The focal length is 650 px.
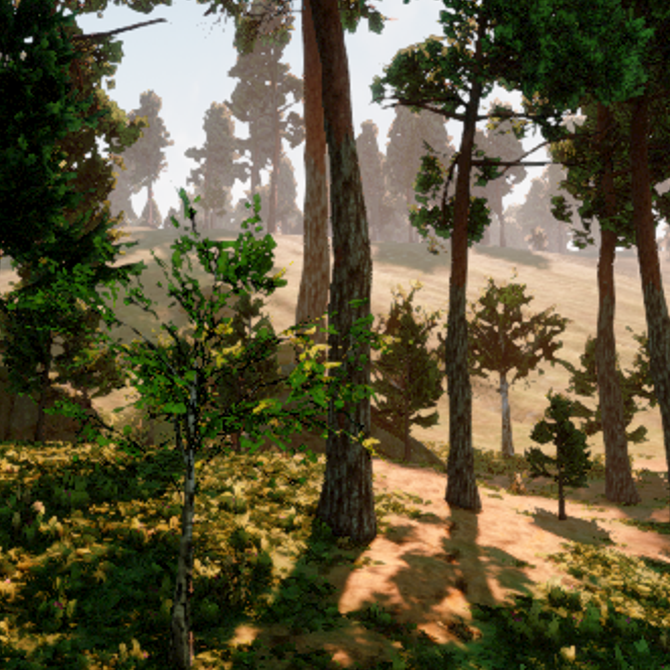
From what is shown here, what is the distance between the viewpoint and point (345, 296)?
581 inches

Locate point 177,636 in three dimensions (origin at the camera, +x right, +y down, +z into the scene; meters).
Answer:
(-1.94, 3.56, 7.81)

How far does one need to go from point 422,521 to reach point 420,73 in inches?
612

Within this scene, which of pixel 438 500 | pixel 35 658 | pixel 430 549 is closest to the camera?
pixel 35 658

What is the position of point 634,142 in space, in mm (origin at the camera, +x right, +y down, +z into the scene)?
(10349, -6980, 24795)

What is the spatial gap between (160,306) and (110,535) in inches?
1943

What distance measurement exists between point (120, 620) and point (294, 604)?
269cm

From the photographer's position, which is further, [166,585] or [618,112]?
[618,112]

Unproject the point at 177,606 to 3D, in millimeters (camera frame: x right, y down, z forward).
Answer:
(-1963, 3235, 7863)

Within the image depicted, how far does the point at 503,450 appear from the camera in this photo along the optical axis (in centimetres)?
3727

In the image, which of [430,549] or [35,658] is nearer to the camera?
[35,658]

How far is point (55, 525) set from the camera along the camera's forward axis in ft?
34.2

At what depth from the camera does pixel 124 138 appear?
3498 cm

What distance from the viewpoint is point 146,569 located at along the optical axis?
10.3 m

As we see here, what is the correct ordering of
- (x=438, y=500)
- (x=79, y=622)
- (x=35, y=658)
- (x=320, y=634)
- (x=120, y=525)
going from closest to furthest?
(x=35, y=658)
(x=79, y=622)
(x=320, y=634)
(x=120, y=525)
(x=438, y=500)

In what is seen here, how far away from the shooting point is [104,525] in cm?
1123

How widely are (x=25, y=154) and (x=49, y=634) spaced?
8226mm

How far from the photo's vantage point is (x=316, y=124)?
34.5 metres

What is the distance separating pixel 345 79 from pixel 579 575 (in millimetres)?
11675

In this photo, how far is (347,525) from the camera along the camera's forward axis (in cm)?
1392

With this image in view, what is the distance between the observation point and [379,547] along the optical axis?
1363cm

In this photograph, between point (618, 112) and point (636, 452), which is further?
point (636, 452)

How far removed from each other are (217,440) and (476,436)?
1563 cm
